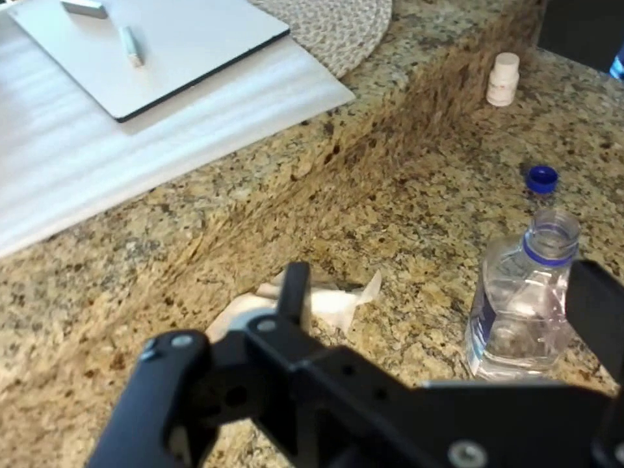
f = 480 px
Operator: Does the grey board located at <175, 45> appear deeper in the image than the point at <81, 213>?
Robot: yes
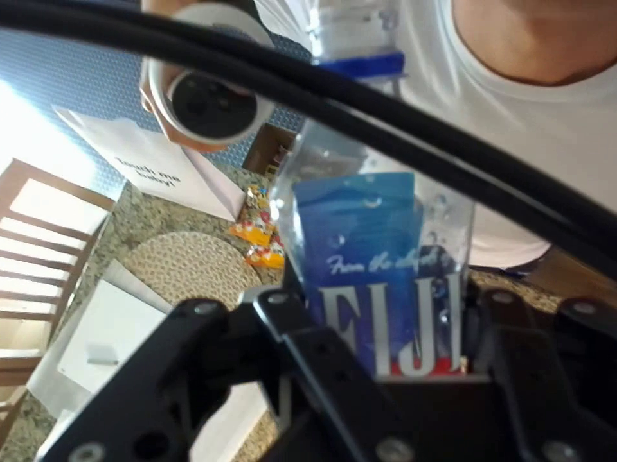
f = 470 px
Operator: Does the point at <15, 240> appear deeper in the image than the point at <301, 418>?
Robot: yes
